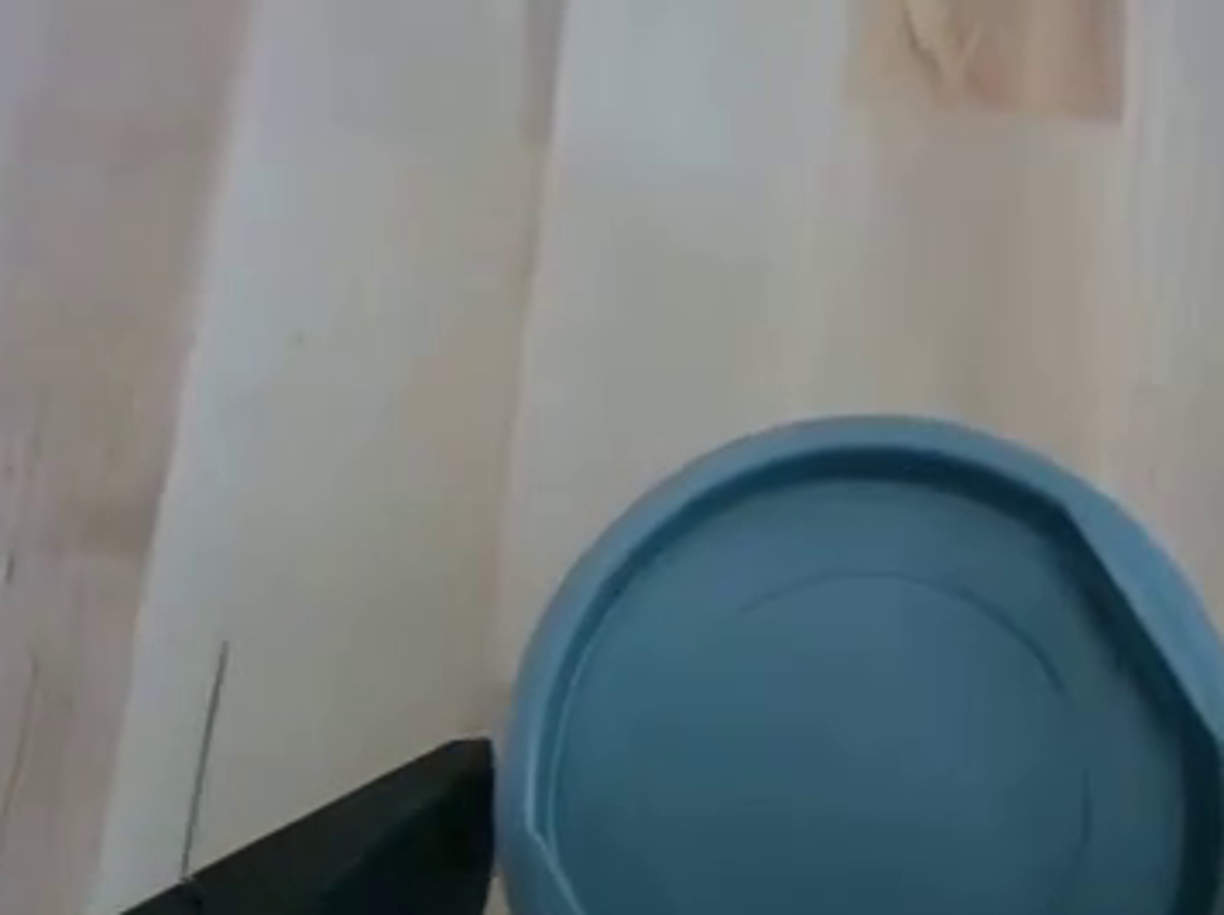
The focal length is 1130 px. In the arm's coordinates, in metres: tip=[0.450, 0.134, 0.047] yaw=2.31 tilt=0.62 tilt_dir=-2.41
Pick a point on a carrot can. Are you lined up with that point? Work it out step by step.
Carrot can: pixel (876, 899)
Where the gripper would land, going straight down: (893, 805)
Gap right in the picture ≈ -0.003 m
Gap up in the picture ≈ -0.009 m
Picture right, in the arm's axes = (cos(yaw), sin(yaw)) = (cos(2.31), sin(2.31)) = (-0.674, 0.739)
Picture up, in the arm's axes = (-sin(yaw), cos(yaw)) = (-0.739, -0.674)
Move = gap right × picture right + gap up × picture up = -0.003 × (-0.674, 0.739) + (-0.009) × (-0.739, -0.674) = (0.009, 0.004) m
New position = tip + move = (0.450, 0.134) + (0.009, 0.004) = (0.459, 0.138) m
Length of the move = √(0.009² + 0.004²) = 0.010 m
Lined up (within 0.02 m)? 0.010 < 0.02, so yes
